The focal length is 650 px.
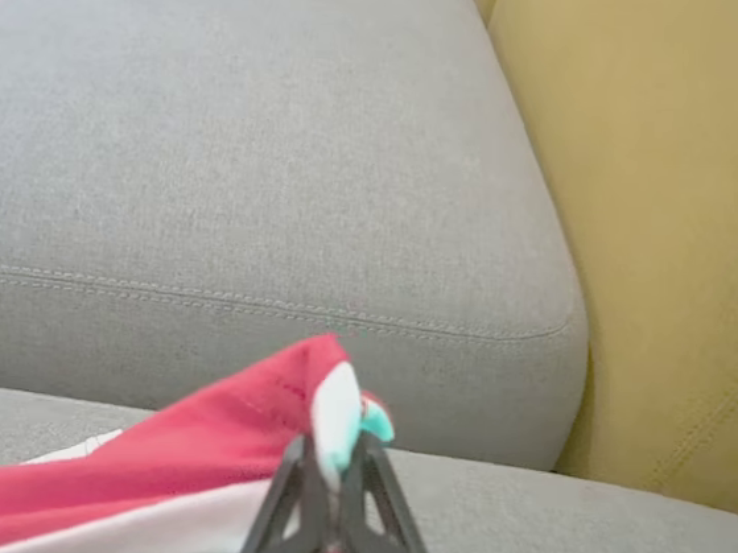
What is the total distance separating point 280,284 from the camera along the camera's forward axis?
1.381ft

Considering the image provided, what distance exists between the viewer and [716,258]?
0.407 metres

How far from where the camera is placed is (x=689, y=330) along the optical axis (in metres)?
0.416

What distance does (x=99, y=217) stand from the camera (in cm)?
41.9

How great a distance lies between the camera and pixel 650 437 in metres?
0.438

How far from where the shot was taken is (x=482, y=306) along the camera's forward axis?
1.484 ft

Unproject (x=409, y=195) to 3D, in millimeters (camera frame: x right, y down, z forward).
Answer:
(29, -57, 501)

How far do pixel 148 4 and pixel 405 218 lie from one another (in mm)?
363

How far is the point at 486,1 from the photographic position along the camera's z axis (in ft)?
4.377

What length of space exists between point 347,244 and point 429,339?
8.4 centimetres

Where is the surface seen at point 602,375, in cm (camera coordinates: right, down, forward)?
(17.3, 7.4, 48.8)

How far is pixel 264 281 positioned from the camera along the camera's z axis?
1.376 feet

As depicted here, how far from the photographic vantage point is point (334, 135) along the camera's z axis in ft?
1.745

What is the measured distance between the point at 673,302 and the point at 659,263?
0.120 ft

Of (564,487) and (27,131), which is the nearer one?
(564,487)

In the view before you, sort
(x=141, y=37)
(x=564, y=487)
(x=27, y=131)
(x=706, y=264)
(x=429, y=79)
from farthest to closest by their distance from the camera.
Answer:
(x=429, y=79) → (x=141, y=37) → (x=27, y=131) → (x=706, y=264) → (x=564, y=487)

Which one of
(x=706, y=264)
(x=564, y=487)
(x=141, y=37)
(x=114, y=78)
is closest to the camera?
(x=564, y=487)

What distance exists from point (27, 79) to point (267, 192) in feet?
0.719

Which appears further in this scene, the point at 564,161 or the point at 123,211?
the point at 564,161

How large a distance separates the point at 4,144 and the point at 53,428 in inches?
10.10

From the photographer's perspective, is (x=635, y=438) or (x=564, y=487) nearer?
(x=564, y=487)

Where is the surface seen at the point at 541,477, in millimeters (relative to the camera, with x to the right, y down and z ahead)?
(89, 103, 326)

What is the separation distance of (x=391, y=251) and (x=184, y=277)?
0.457 feet
